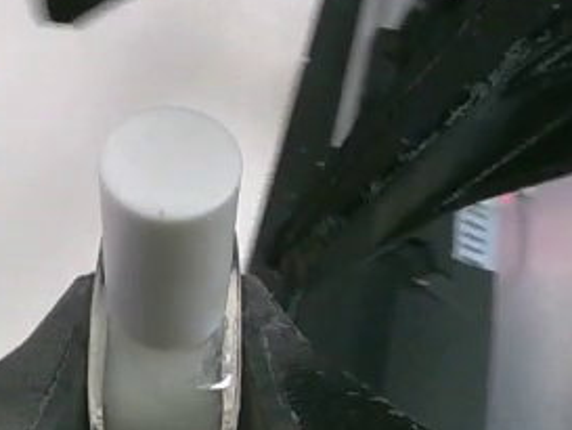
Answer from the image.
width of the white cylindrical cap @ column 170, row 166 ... 15 millimetres
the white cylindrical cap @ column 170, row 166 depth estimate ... 92 millimetres
